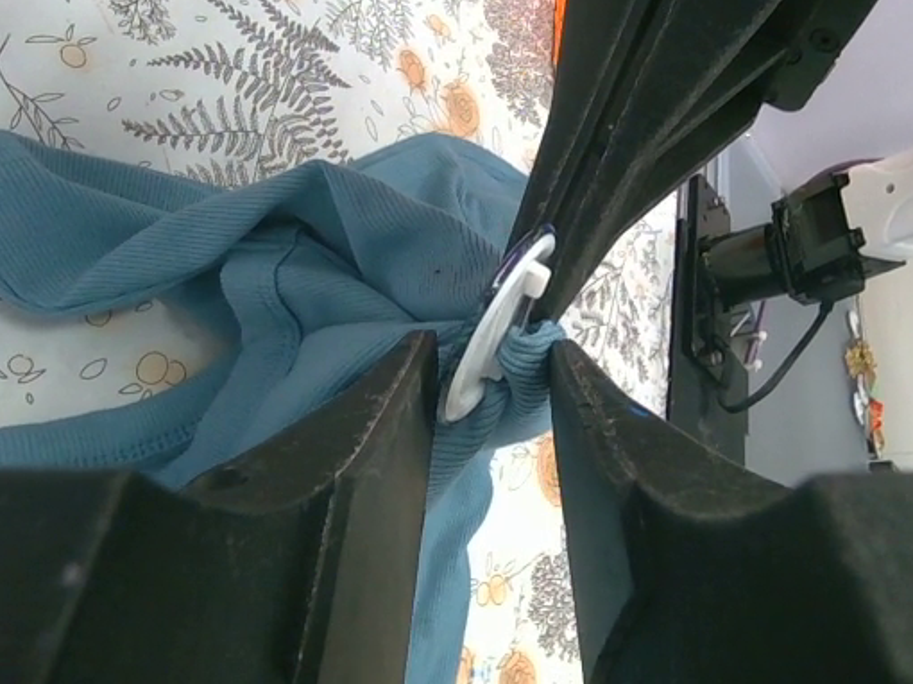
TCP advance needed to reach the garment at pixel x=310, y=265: 6.1 cm
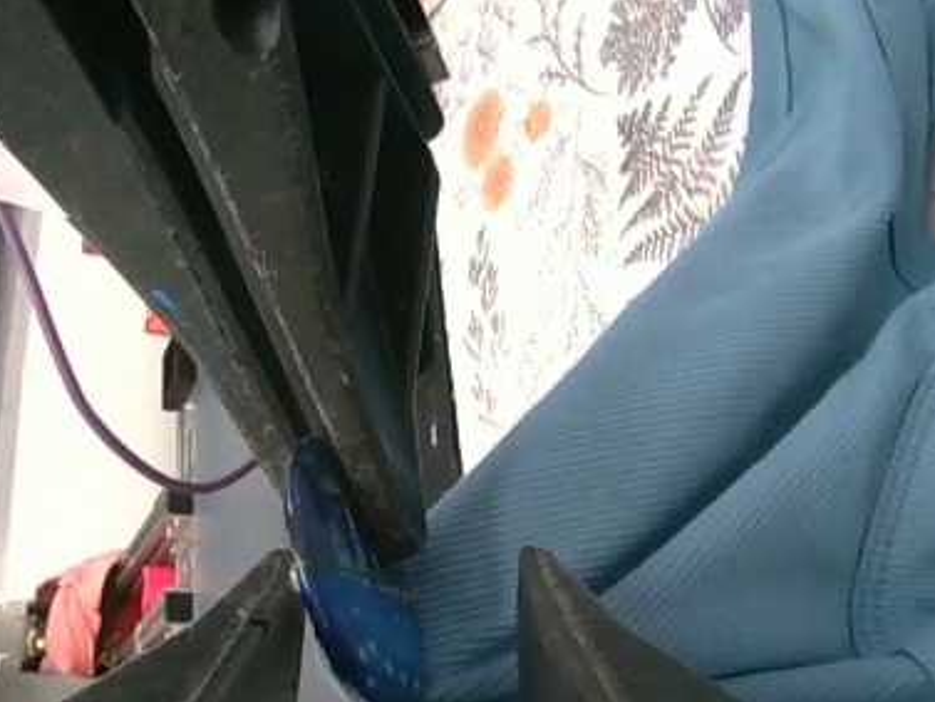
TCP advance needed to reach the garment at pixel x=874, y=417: 6.1 cm
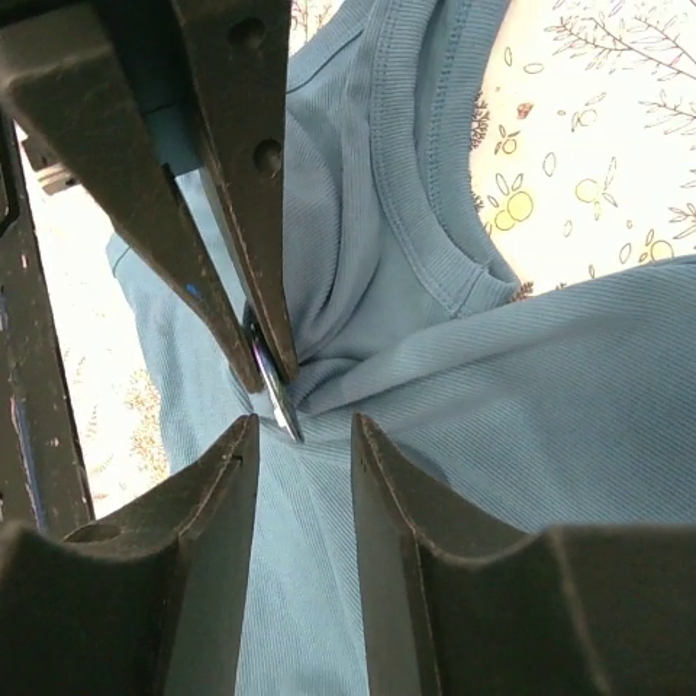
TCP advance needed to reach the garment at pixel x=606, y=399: 3.6 cm
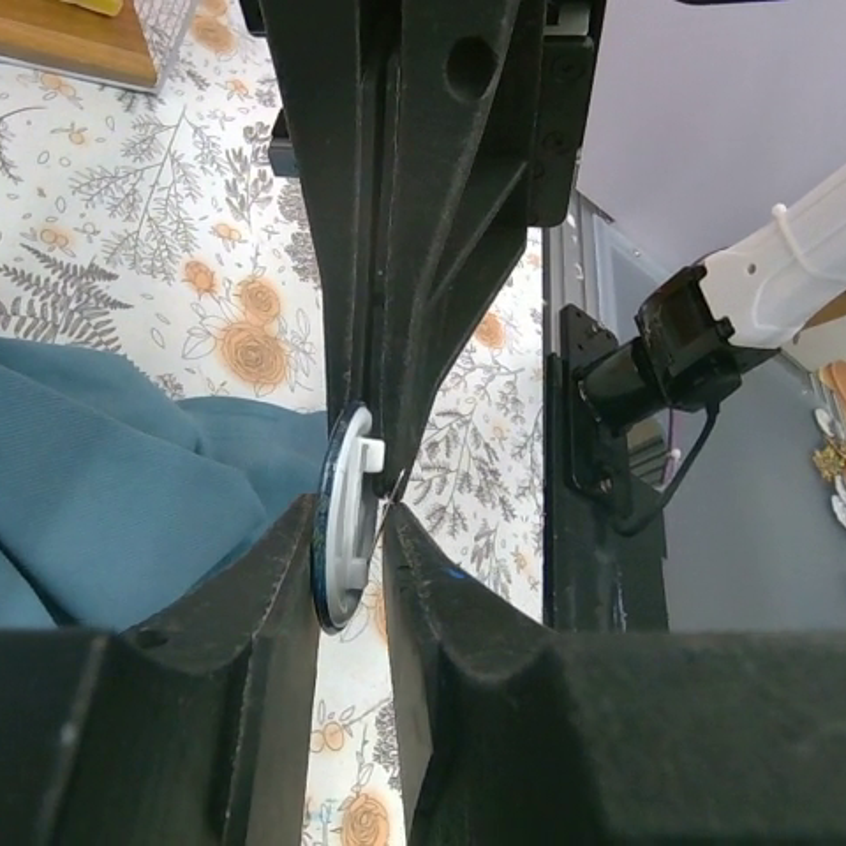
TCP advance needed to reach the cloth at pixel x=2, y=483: 5.7 cm
